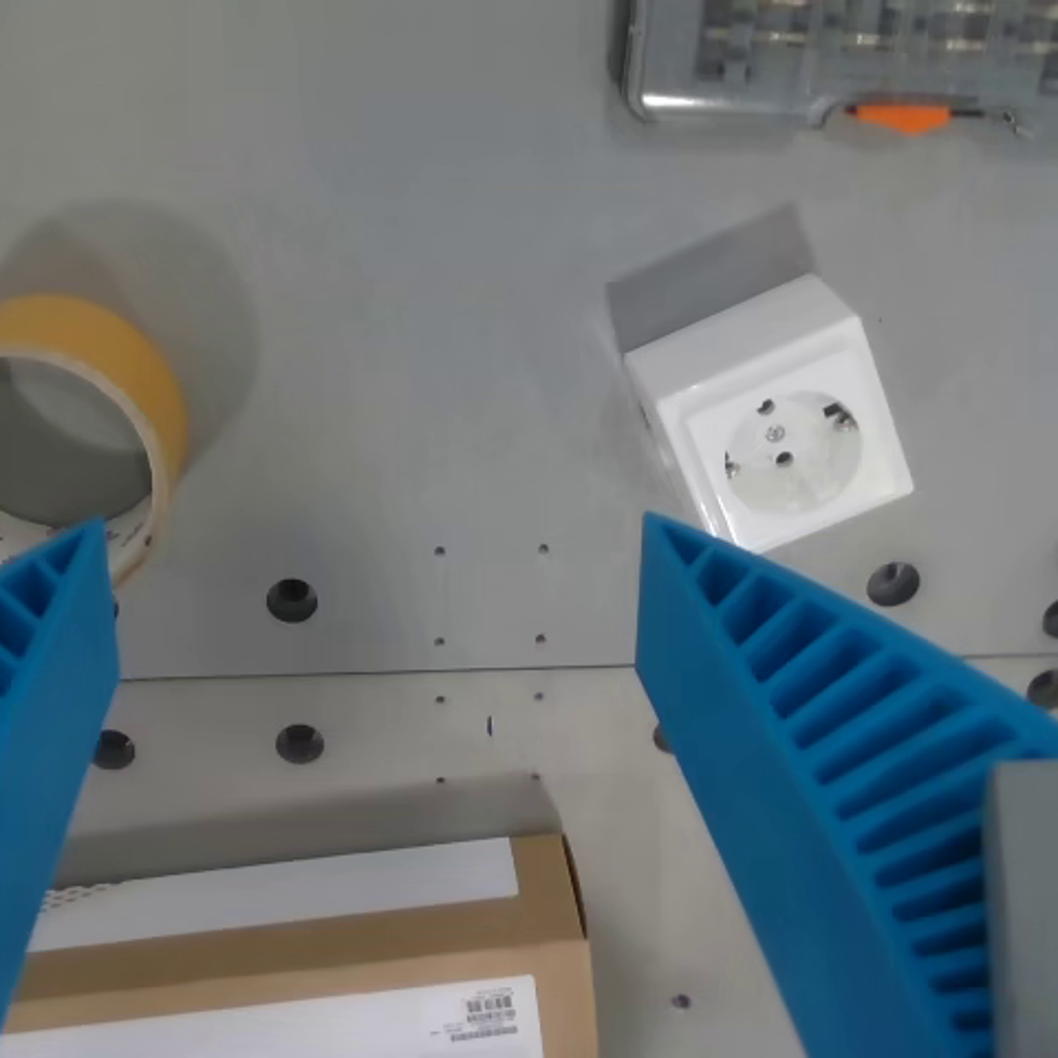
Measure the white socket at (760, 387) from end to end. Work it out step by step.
Physical size ≈ 7.5 cm
Edge pixels: (729, 309), (817, 530)
Apparent size = sqrt((817 - 729)^2 + (530 - 309)^2) = 238 px
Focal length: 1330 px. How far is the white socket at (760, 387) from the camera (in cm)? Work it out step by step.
Depth = focal length * physical size / apparent size = 1330 * 7.5 / 238 = 41.9 cm
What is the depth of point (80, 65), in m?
0.390
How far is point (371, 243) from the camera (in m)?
0.415
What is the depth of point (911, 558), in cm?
46.8
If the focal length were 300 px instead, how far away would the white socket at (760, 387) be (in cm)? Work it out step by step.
Depth = focal length * physical size / apparent size = 300 * 7.5 / 238 = 9.5 cm
